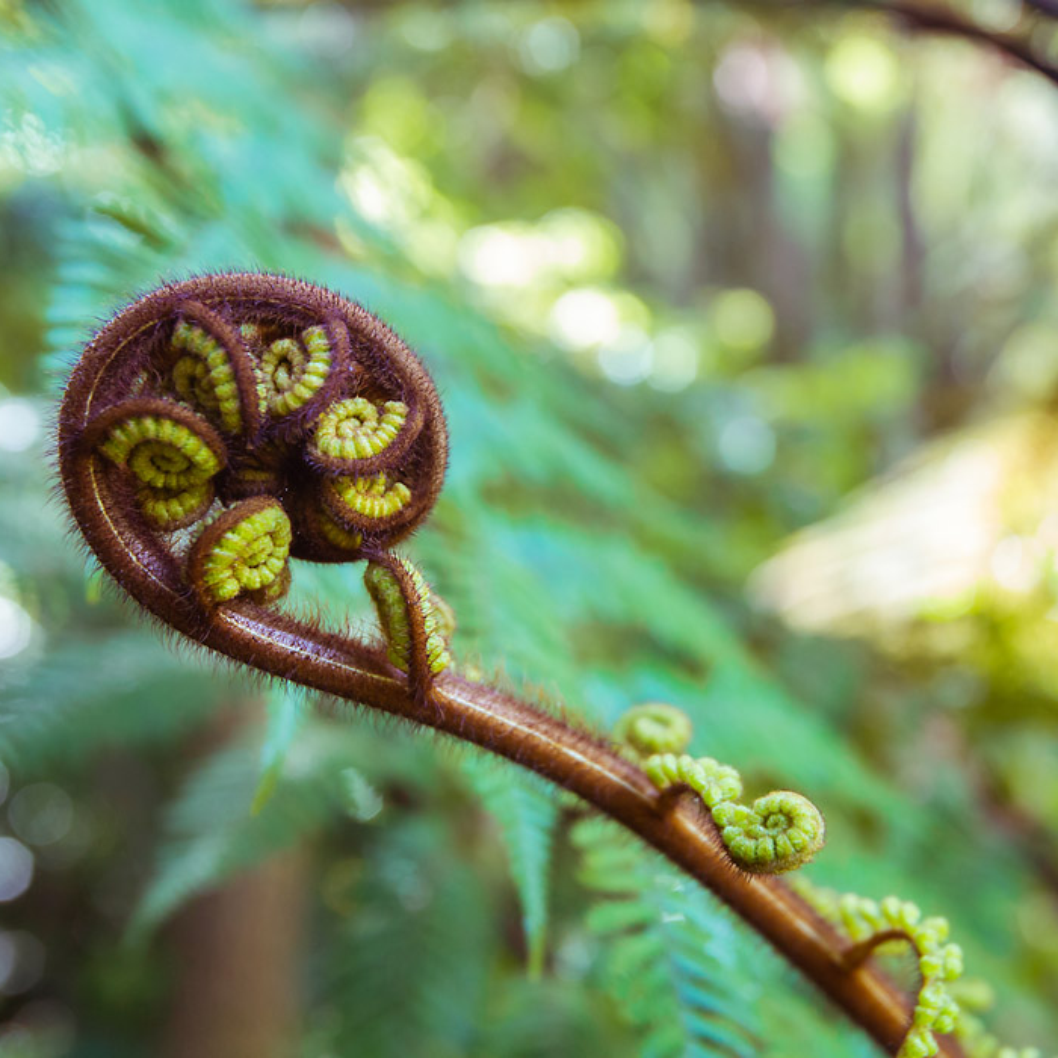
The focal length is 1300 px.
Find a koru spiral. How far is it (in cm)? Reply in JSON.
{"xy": [256, 457], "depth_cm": 18.3}
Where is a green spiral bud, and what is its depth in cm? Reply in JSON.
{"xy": [408, 615], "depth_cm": 17.8}
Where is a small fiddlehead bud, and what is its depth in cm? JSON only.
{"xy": [721, 792], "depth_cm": 18.9}
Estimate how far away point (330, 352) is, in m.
0.18
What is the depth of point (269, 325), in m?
0.19
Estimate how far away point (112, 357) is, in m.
0.18
